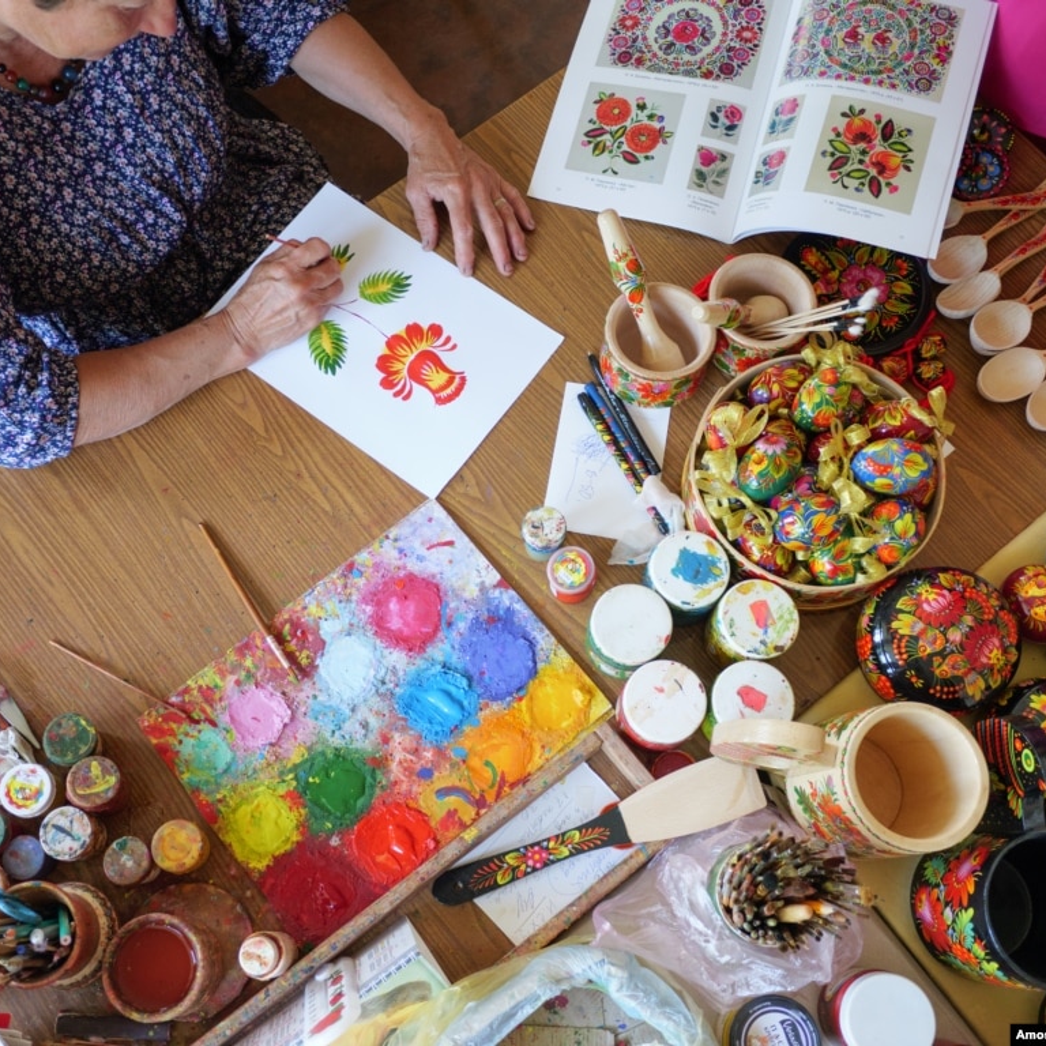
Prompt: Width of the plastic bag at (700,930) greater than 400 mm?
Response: Nope

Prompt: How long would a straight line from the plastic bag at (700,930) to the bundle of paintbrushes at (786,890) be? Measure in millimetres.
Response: 93 mm

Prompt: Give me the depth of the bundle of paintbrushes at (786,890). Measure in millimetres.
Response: 871 mm

